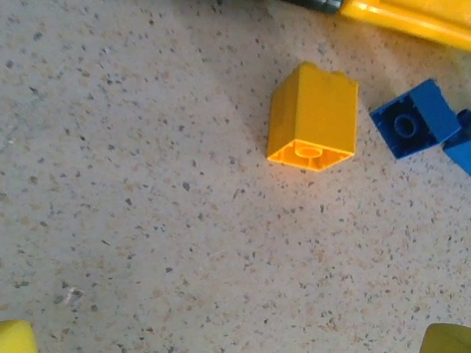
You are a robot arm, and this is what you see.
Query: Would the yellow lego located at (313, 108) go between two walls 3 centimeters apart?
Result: no
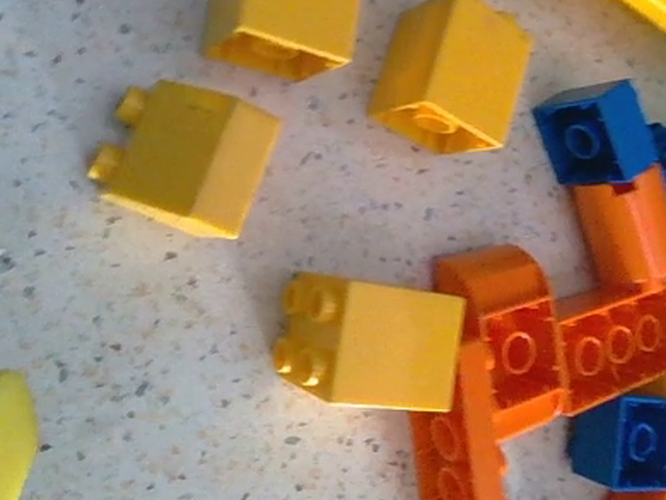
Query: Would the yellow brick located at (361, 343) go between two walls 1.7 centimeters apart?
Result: no
